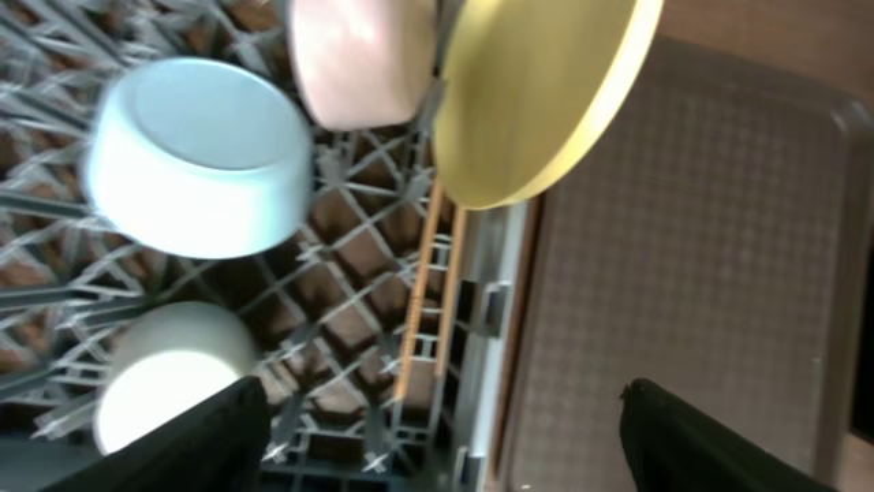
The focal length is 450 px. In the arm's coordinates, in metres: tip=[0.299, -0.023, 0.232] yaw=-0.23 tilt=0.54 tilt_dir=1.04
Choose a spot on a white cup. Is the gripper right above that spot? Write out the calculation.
White cup: at (198, 163)
Going straight down, the gripper lands at: (381, 311)
Error right in the image ≈ -0.092 m
Error up in the image ≈ 0.077 m
Image right, in the arm's axes = (cos(yaw), sin(yaw)) = (cos(-0.23), sin(-0.23)) = (0.974, -0.228)
Image up, in the arm's axes = (-sin(yaw), cos(yaw)) = (0.228, 0.974)
Move = error right * image right + error up * image up = -0.092 * (0.974, -0.228) + 0.077 * (0.228, 0.974) = (-0.072, 0.096) m
Goal = tip + move = (0.299, -0.023) + (-0.072, 0.096) = (0.227, 0.073) m
Distance to move = sqrt((-0.072)^2 + 0.096^2) = 0.120 m
Lined up (within 0.02 m)? 0.120 >= 0.02, so no
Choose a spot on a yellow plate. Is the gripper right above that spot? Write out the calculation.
Yellow plate: at (544, 56)
Going straight down, the gripper lands at: (381, 311)
Error right in the image ≈ 0.082 m
Error up in the image ≈ 0.150 m
Image right, in the arm's axes = (cos(yaw), sin(yaw)) = (cos(-0.23), sin(-0.23)) = (0.974, -0.228)
Image up, in the arm's axes = (-sin(yaw), cos(yaw)) = (0.228, 0.974)
Move = error right * image right + error up * image up = 0.082 * (0.974, -0.228) + 0.150 * (0.228, 0.974) = (0.114, 0.127) m
Goal = tip + move = (0.299, -0.023) + (0.114, 0.127) = (0.413, 0.104) m
Distance to move = sqrt(0.114^2 + 0.127^2) = 0.171 m
Lined up (within 0.02 m)? 0.171 >= 0.02, so no
